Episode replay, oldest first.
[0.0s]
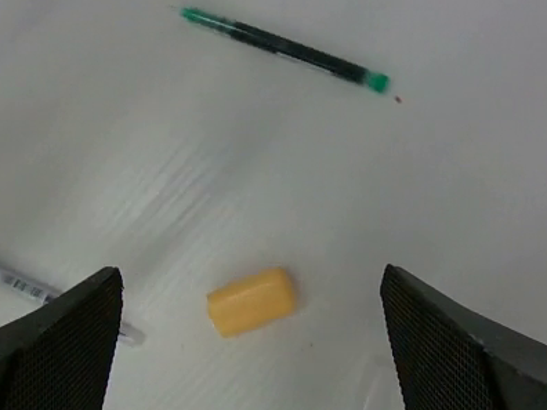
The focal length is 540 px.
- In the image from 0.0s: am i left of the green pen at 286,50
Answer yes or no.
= Yes.
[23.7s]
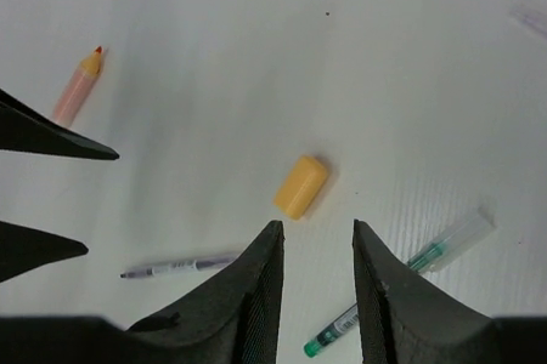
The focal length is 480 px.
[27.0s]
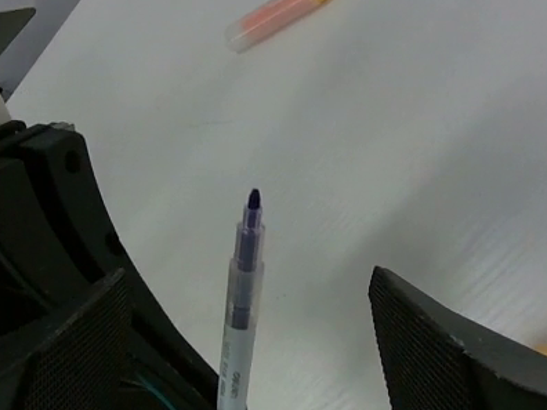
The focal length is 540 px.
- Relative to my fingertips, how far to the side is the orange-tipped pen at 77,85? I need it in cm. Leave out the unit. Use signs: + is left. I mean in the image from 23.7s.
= +23.9
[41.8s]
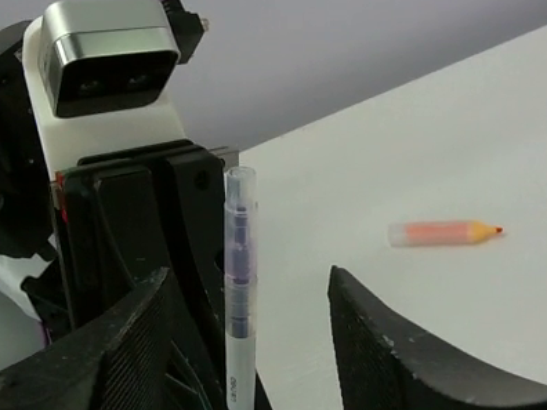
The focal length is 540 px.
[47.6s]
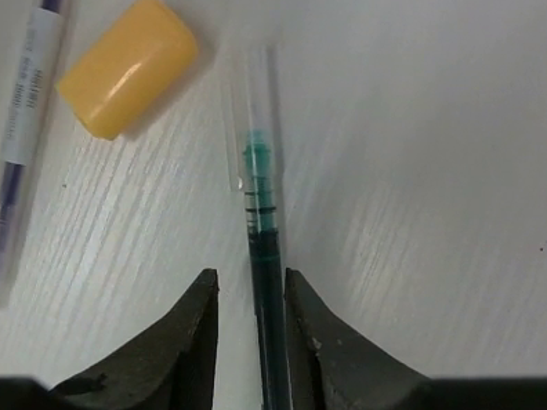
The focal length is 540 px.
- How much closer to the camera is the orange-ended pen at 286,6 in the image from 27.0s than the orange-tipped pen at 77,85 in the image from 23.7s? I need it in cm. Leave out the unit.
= 7.6
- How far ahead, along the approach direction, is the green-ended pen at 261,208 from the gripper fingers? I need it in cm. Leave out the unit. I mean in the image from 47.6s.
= 2.8
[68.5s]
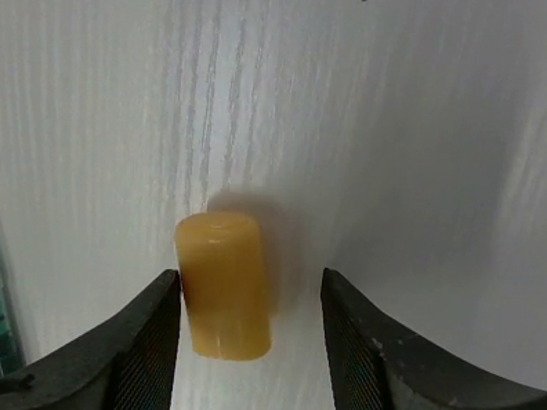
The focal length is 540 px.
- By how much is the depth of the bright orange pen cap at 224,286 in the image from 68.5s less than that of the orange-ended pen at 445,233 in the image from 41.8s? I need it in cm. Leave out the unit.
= 36.2
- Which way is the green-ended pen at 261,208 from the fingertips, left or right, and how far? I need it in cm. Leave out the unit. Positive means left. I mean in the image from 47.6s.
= -0.4
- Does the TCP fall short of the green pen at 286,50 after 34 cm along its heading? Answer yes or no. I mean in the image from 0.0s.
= No.
